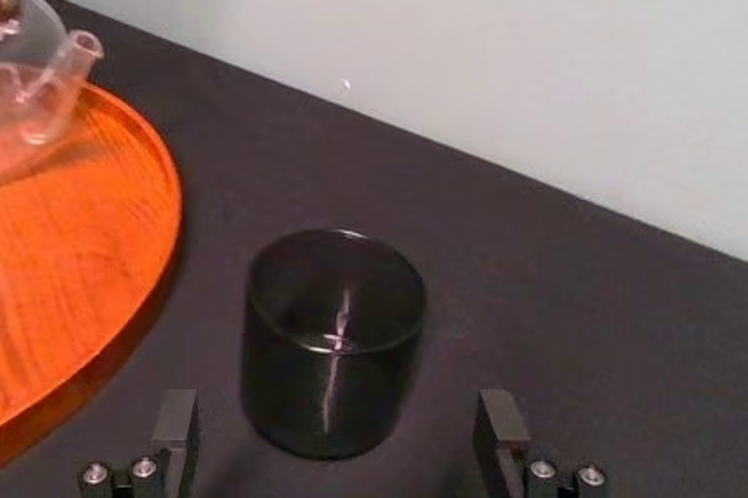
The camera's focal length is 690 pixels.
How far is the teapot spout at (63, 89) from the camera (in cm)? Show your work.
Real size ≈ 2.2 cm
Edge pixels: (37, 76), (78, 97)
Apparent size = √((78 - 37)² + (97 - 76)²) = 46 px
Depth = focal length × real size / apparent size = 690 × 2.2 / 46 = 33.0 cm
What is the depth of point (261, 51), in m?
0.520
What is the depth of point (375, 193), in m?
0.402
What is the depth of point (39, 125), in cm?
35.2
